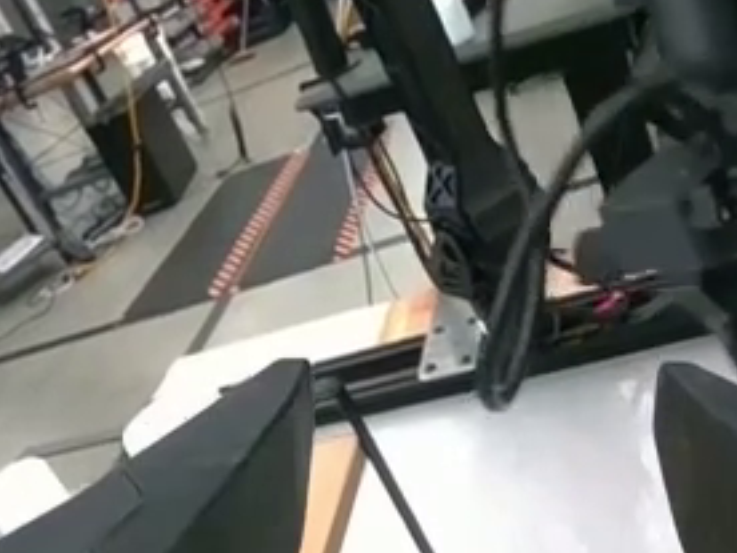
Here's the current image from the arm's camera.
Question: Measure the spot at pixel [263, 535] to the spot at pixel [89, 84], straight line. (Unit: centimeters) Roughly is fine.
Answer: 464 cm

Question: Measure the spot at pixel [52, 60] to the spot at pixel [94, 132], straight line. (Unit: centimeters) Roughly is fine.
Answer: 47 cm

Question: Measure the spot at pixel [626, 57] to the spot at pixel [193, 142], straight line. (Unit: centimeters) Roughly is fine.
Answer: 415 cm

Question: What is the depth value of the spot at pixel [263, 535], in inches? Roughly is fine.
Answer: 3 in

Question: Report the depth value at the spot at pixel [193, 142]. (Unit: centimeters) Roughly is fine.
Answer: 490 cm

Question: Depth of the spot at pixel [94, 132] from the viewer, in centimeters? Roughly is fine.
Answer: 436 cm

